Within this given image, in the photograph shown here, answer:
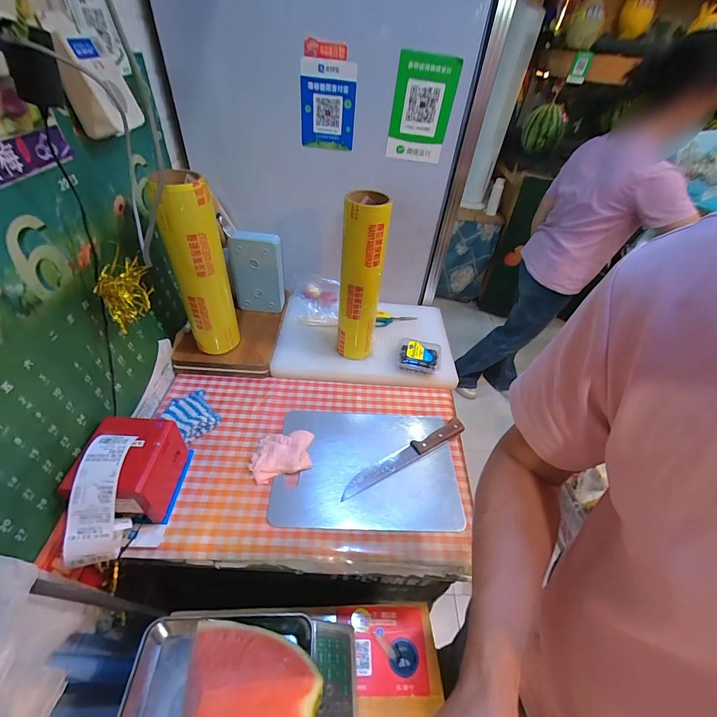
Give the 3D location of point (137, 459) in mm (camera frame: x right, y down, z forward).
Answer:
(-336, 153, 524)

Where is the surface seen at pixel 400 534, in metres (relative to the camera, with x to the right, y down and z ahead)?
(0.071, 0.295, 0.579)

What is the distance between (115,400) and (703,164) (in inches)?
78.63

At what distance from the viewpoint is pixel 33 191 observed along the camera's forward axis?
44.9 centimetres

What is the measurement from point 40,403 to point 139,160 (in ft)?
1.654

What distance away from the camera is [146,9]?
66.0 centimetres

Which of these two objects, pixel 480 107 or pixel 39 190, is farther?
pixel 480 107

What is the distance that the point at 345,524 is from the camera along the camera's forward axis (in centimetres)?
58.2

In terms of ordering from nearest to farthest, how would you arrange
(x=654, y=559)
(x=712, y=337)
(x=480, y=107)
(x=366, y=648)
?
(x=712, y=337) < (x=654, y=559) < (x=366, y=648) < (x=480, y=107)

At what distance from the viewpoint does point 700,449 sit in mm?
196

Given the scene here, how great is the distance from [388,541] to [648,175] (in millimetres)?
1341

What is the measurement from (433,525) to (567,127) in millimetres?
2481

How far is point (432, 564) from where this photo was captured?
0.556 metres

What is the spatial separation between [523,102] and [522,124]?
0.124 metres

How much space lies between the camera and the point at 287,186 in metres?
1.156

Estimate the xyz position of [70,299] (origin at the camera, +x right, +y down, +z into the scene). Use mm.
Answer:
(-433, -88, 518)

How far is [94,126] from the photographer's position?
20.02 inches

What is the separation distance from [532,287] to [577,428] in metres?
1.321

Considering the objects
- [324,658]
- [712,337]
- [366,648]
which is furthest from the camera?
[366,648]

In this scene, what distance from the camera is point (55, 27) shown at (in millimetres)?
446

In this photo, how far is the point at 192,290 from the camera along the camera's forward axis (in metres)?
0.693

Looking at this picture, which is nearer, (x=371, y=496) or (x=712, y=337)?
(x=712, y=337)

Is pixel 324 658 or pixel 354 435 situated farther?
pixel 354 435
